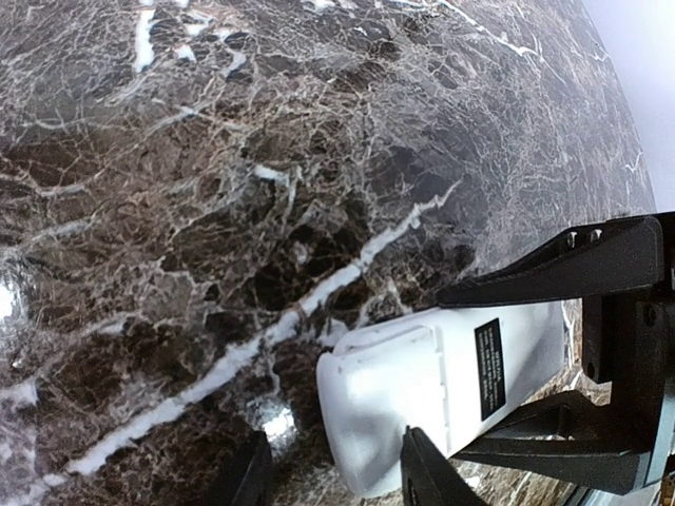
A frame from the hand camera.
The point at x=240, y=63 appears at a camera distance of 10.5 centimetres.
The point at x=101, y=166 appears at a camera distance of 8.3 centimetres.
The point at x=166, y=492 appears at a camera distance of 8.0 centimetres.
The point at x=608, y=33 appears at a camera distance of 41.3 centimetres.
